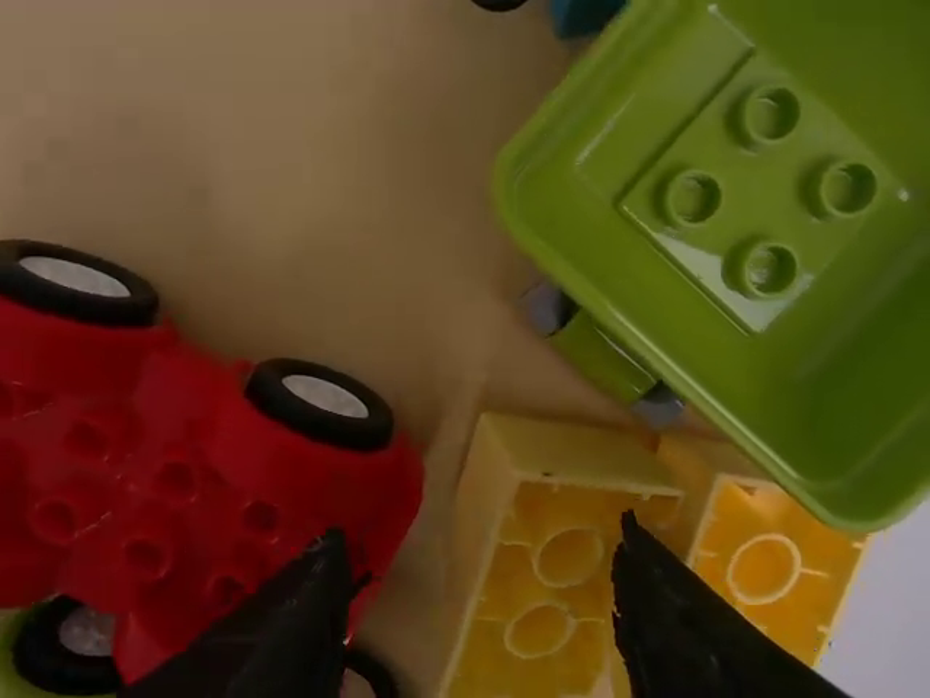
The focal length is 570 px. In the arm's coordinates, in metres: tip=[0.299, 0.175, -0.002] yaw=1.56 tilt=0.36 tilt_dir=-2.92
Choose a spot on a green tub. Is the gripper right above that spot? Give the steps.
Green tub: pixel (581, 175)
Where the gripper would land: (480, 560)
Error right in the image ≈ 0.016 m
Error up in the image ≈ 0.062 m
Image right, in the arm's axes = (cos(yaw), sin(yaw)) = (cos(1.56), sin(1.56)) = (0.011, 1.000)
Image up, in the arm's axes = (-sin(yaw), cos(yaw)) = (-1.000, 0.011)
Move = error right · image right + error up · image up = 0.016 · (0.011, 1.000) + 0.062 · (-1.000, 0.011) = (-0.062, 0.017) m
Goal = tip + move = (0.299, 0.175) + (-0.062, 0.017) = (0.237, 0.192) m
Distance to move = √((-0.062)² + 0.017²) = 0.064 m
Lined up (within 0.02 m)? 0.064 ≥ 0.02, so no
